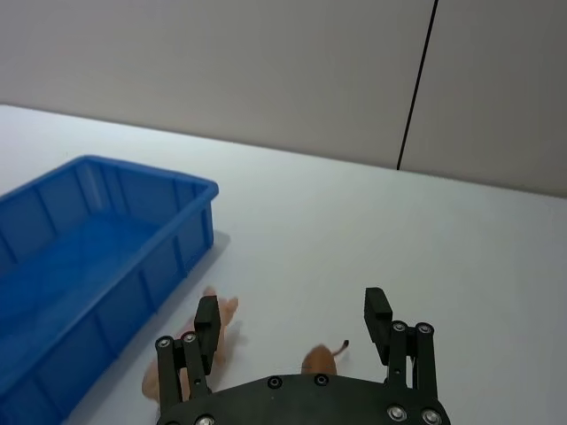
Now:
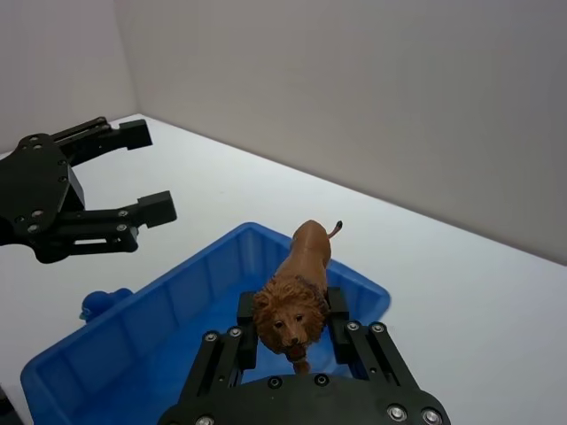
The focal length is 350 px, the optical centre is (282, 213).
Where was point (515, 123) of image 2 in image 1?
[313, 51]
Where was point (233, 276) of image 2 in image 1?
[77, 212]
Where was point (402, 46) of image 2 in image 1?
out of view
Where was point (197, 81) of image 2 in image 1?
[20, 47]
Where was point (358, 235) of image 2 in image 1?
[206, 169]
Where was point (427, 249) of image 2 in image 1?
[267, 170]
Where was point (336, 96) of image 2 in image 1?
[167, 47]
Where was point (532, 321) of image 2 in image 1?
[346, 203]
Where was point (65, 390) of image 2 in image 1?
out of view
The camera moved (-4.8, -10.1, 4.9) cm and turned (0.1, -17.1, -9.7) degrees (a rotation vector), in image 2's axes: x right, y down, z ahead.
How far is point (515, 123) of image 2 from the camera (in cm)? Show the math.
Match in image 1: (313, 51)
Lens distortion: small
With the camera's turn undone = (313, 51) rotated by (-0.1, 17.1, 9.7) degrees = (454, 55)
Shift in y = 55 - 123 = -68 px
Pixels from centre = 55 - 213 = -158 px
Depth = (focal length × move down - pixels from centre × move ahead) / shift = (350 × (-10.1) - (-158) × 4.9) / (-68) = (-3535 - (-774.2)) / (-68) = -2760.8 / (-68) = 40.6 cm
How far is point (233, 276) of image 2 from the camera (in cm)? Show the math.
Match in image 1: (77, 212)
Lens distortion: small
With the camera's turn undone = (77, 212) rotated by (-0.1, 17.1, 9.7) degrees = (202, 190)
Shift in y = 190 - 276 = -86 px
Pixels from centre = 190 - 213 = -23 px
Depth = (focal length × move down - pixels from centre × move ahead) / shift = (350 × (-10.1) - (-23) × 4.9) / (-86) = (-3535 - (-112.7)) / (-86) = -3422.3 / (-86) = 39.8 cm
